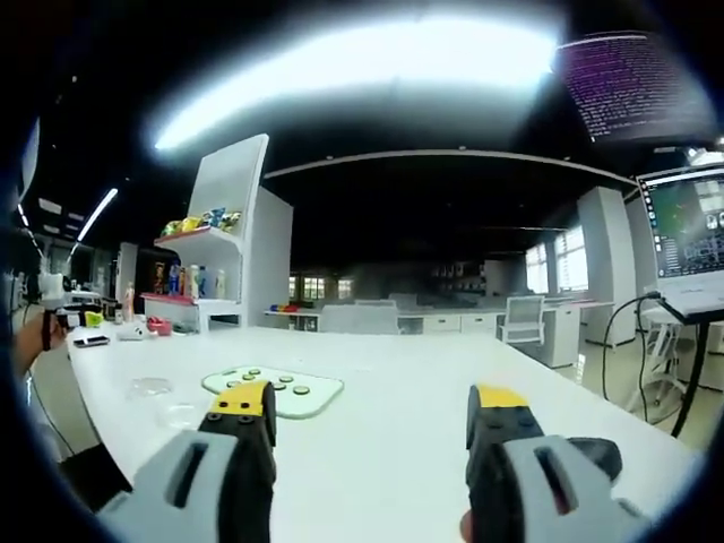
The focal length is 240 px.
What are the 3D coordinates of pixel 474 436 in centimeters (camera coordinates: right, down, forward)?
(4.0, 6.5, 7.2)

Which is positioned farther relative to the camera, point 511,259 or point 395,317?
point 511,259

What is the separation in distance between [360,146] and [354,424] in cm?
308.5

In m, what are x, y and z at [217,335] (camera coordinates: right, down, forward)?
(-0.733, 0.294, 0.913)

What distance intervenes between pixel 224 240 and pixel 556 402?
57.82 inches

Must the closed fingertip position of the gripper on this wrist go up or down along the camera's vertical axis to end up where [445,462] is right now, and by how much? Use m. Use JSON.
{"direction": "down", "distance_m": 0.161}

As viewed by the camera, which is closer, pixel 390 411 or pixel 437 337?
pixel 390 411

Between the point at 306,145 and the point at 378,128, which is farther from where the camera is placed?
the point at 306,145

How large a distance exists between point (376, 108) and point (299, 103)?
32.89 inches

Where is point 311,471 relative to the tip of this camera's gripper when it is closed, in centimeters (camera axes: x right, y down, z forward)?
(-8.0, 16.1, 5.8)

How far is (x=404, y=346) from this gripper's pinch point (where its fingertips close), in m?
0.809

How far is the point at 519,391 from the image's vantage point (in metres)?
0.357

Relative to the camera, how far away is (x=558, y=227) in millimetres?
3955

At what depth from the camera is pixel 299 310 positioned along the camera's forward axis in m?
2.965

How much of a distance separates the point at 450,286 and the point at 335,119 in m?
3.478

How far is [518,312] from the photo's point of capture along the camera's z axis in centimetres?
211.5

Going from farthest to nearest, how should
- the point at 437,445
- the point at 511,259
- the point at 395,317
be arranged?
the point at 511,259
the point at 395,317
the point at 437,445

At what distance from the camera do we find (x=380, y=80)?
1762 millimetres

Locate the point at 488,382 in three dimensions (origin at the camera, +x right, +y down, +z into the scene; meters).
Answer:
(0.244, 0.238, 0.433)

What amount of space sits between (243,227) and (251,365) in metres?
1.018

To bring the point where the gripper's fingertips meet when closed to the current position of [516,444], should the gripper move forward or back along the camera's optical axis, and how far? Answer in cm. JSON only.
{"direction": "back", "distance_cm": 7.7}

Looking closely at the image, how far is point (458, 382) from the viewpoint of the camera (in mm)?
460

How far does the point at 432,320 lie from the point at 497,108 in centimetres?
246.1

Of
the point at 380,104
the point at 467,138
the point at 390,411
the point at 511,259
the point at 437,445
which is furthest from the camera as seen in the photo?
the point at 511,259

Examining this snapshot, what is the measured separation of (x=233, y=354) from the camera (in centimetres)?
63.3

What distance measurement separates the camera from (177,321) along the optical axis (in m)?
0.915

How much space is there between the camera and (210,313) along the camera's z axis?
0.984 m
